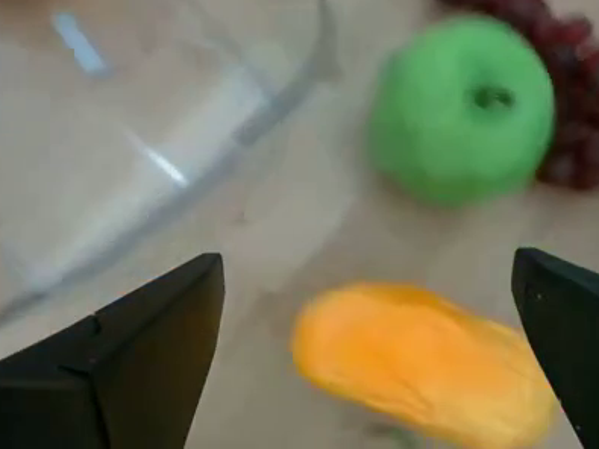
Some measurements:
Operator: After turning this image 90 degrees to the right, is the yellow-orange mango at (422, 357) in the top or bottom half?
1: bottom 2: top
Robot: 1
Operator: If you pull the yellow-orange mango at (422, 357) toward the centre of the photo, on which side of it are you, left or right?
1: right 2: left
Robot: 2
